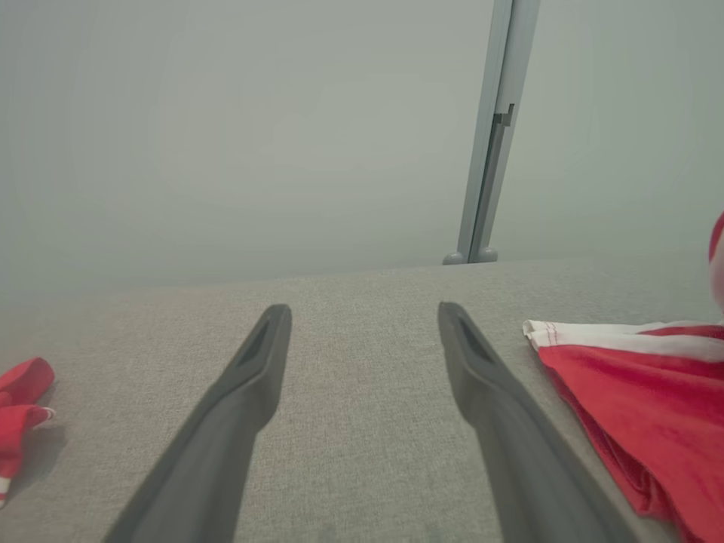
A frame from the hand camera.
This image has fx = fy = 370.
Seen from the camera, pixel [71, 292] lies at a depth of 24.1 in.
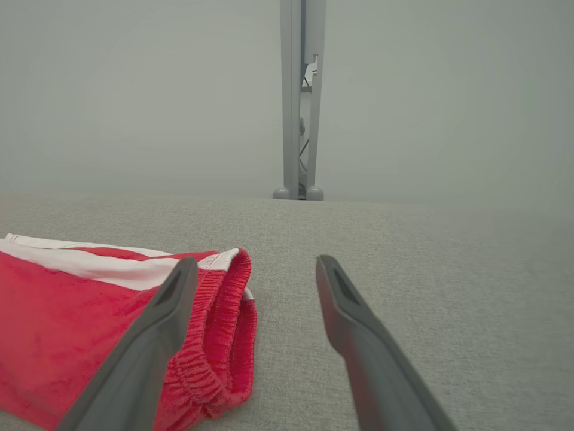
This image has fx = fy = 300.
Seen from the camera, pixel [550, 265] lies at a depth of 11.5 in.
